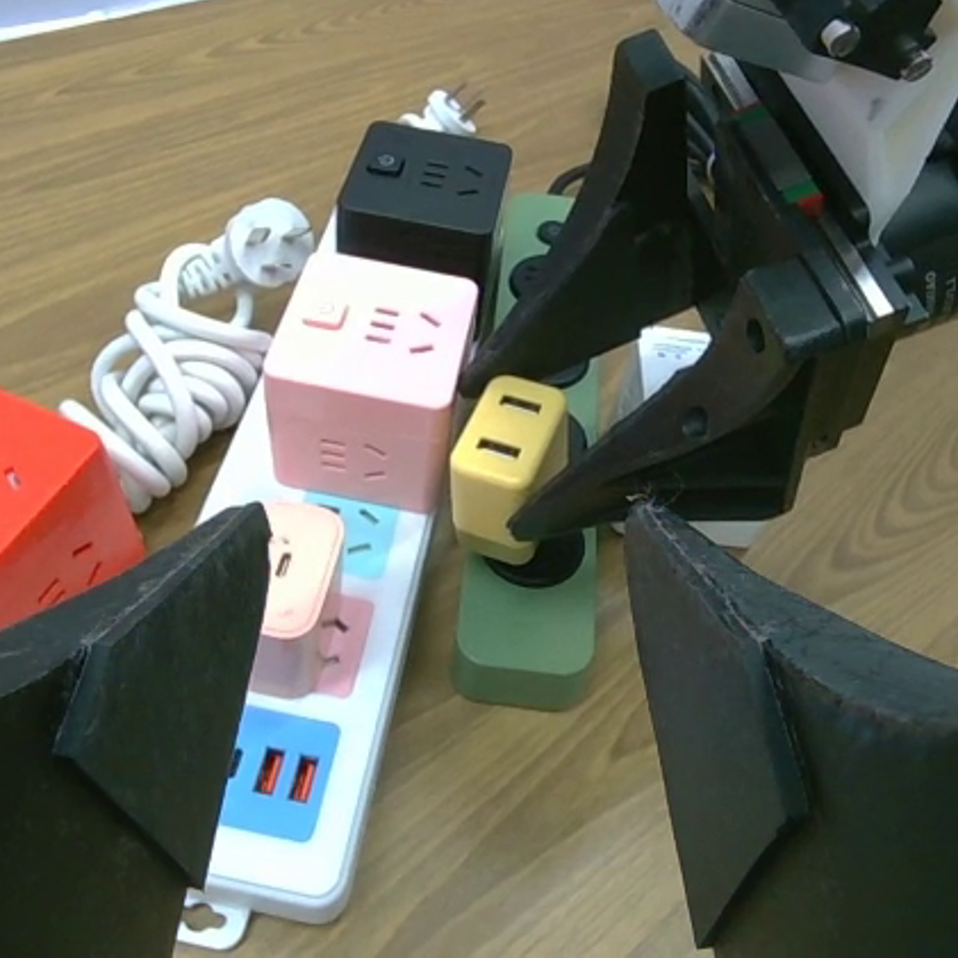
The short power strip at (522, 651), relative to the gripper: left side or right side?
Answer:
Right
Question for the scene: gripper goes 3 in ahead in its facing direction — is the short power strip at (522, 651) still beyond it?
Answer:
No
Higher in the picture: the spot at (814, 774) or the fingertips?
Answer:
The fingertips
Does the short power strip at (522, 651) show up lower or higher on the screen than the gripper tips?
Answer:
Lower
